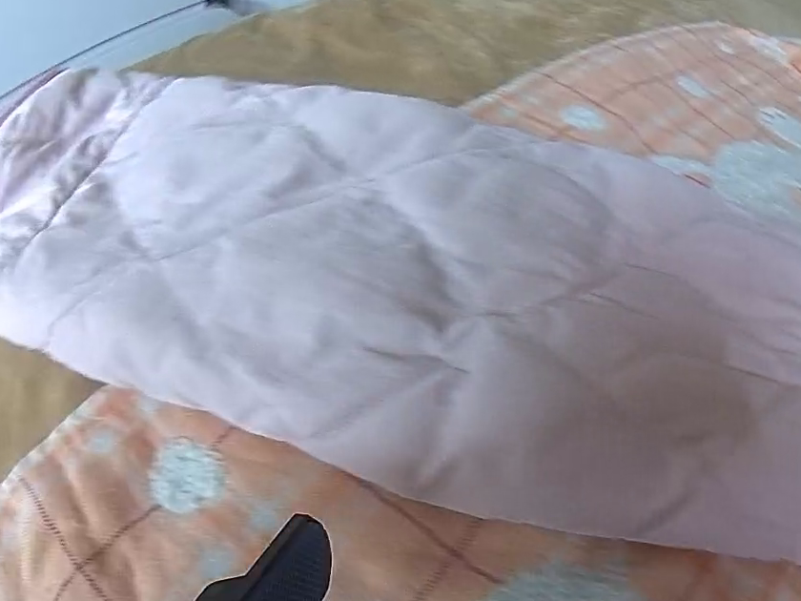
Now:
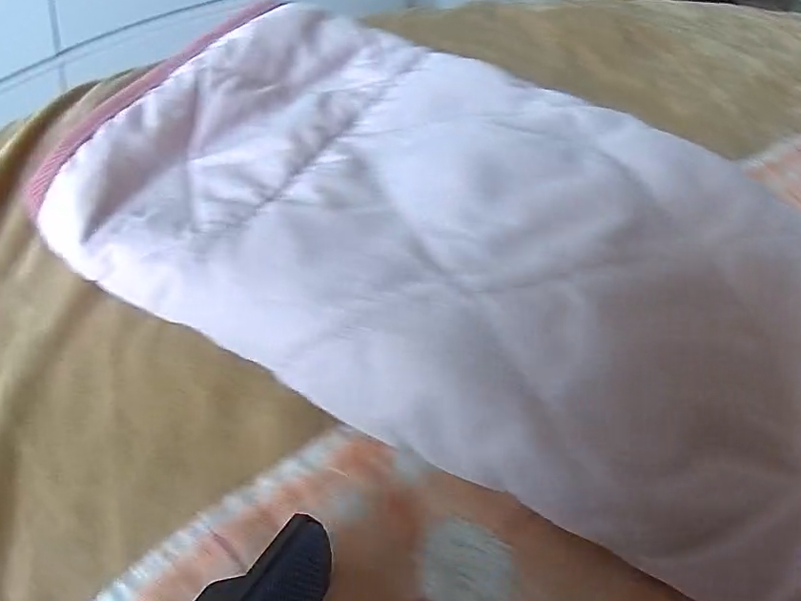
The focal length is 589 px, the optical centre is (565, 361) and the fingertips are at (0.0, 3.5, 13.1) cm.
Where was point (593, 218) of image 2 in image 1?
[260, 180]
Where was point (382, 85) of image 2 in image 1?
[128, 119]
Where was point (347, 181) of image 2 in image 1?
[88, 203]
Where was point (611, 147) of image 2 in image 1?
[302, 118]
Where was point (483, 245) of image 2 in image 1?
[172, 224]
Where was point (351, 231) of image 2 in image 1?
[85, 238]
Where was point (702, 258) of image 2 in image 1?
[365, 189]
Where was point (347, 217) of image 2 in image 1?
[85, 228]
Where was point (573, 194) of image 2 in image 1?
[248, 165]
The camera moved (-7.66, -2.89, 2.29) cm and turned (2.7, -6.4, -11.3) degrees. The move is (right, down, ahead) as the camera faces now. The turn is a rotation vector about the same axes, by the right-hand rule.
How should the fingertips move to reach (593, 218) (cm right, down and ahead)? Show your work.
In image 1: (260, 180)
Lens distortion: too large to triangulate
Estimated depth: about 16.1 cm
Right of the camera = (x - centre x) * depth / focal length = (593 - 565) * 16.1 / 589 = 0.8 cm
Down from the camera = (y - centre y) * depth / focal length = (218 - 361) * 16.1 / 589 = -3.9 cm
From the fingertips = (right, down, depth) - fingertips = (0.8, -3.9, 16.1) - (0.0, 3.5, 13.1) = (0.8, -7.4, 3.0) cm
Between the fingers? no
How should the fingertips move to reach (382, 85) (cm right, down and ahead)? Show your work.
In image 1: (128, 119)
Lens distortion: too large to triangulate
Estimated depth: about 18.3 cm
Right of the camera: about -6.4 cm
Down from the camera: about -9.7 cm
From the fingertips = (right, down, depth) - fingertips = (-6.4, -9.7, 18.3) - (0.0, 3.5, 13.1) = (-6.4, -13.2, 5.2) cm
Between the fingers? no
